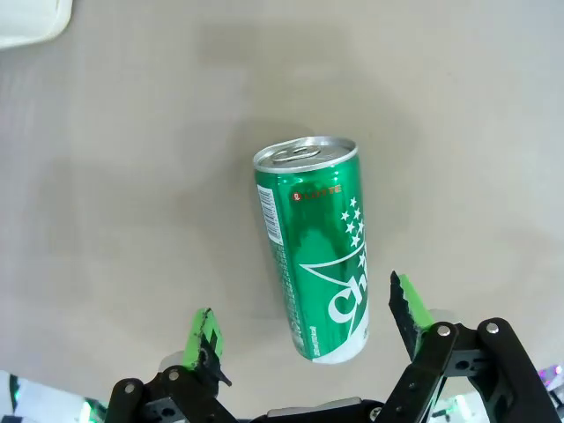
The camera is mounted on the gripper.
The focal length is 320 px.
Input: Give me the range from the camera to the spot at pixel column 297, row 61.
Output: 6.2 in
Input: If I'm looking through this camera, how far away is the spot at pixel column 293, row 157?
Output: 5.8 in
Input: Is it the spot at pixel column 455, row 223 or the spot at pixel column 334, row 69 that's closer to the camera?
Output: the spot at pixel column 334, row 69
